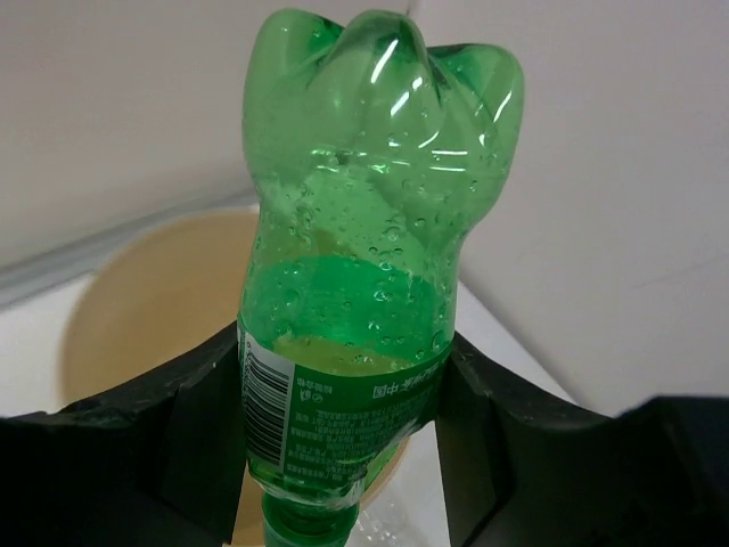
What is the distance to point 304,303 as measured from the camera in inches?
3.94

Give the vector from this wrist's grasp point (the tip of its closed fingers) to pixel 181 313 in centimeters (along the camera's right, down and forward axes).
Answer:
(-16.1, 1.6, 25.9)

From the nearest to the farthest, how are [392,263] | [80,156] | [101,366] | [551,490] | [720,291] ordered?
1. [551,490]
2. [392,263]
3. [101,366]
4. [80,156]
5. [720,291]

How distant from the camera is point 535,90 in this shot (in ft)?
1.810

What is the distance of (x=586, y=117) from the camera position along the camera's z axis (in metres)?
0.526

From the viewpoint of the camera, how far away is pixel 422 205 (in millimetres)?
99

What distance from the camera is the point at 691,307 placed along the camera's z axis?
20.97 inches

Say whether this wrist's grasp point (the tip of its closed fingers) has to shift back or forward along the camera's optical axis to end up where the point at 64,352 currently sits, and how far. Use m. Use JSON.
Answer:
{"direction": "forward", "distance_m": 0.103}

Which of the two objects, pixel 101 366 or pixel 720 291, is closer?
pixel 101 366

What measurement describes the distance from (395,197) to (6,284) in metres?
0.561

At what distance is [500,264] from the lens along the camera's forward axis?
2.294 feet

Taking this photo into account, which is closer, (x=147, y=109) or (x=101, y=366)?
(x=101, y=366)

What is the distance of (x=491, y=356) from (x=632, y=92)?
1.268ft

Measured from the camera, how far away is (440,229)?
10.2 centimetres

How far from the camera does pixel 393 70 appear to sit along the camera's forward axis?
3.64 inches

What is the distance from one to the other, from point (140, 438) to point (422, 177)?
0.235ft

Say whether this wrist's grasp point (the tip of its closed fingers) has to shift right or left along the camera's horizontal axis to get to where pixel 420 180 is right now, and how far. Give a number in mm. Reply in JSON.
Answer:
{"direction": "right", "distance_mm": 18}

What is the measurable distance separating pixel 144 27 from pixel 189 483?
436 millimetres

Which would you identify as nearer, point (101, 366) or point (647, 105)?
point (101, 366)

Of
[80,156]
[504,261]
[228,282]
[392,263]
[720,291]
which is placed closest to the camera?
[392,263]

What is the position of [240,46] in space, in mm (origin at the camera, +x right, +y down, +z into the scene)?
(-134, -251, 481)

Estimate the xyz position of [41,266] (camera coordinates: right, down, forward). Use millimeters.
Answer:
(-374, -13, 513)

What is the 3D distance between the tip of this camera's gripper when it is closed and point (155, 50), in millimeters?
402

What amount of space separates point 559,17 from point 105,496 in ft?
1.980

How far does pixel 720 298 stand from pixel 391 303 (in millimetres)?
573

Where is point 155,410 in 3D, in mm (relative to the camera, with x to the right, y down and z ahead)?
(-33, 21, 71)

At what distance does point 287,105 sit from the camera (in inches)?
3.85
